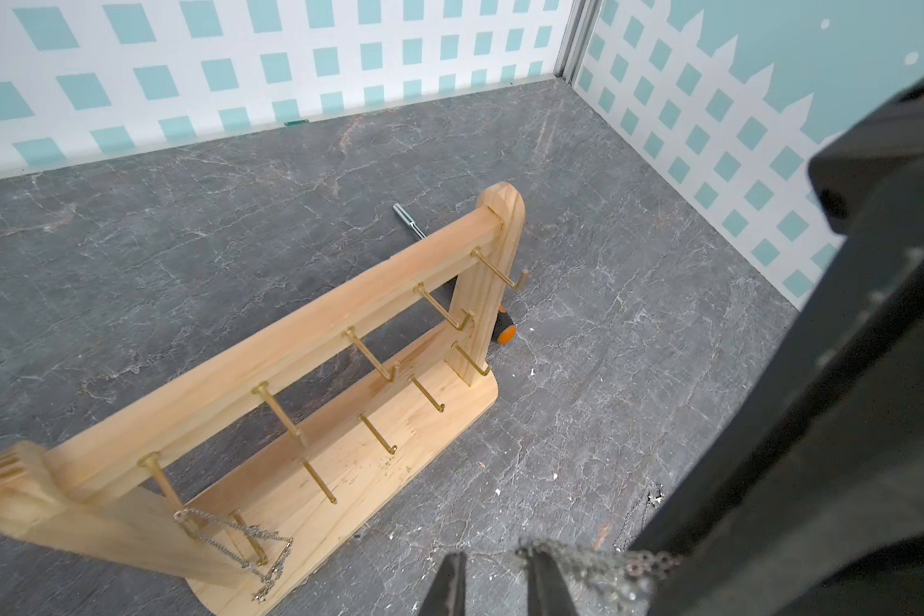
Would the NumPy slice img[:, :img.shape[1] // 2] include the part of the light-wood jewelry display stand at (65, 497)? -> yes
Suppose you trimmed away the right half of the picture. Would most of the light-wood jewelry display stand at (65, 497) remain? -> yes
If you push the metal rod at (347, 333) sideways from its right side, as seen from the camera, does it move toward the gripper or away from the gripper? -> away from the gripper
